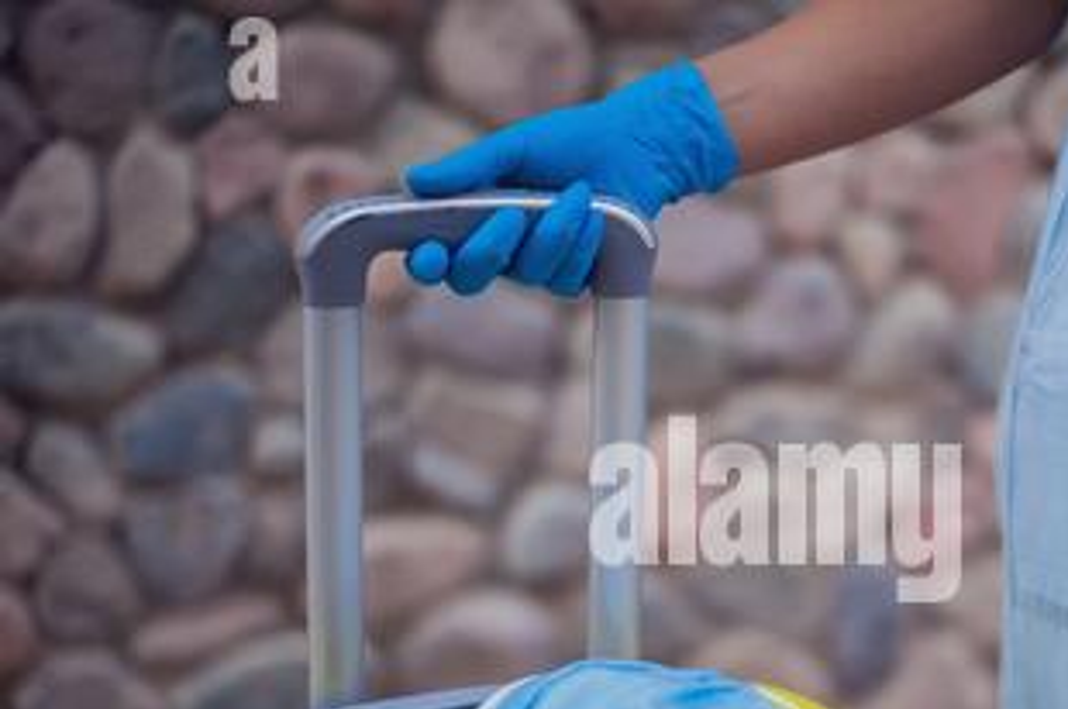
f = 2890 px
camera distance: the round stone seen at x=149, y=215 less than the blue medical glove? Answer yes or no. No.
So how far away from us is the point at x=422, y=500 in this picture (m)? 2.31 m.
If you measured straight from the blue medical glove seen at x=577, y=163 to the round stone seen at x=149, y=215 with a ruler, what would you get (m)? 0.94 m.
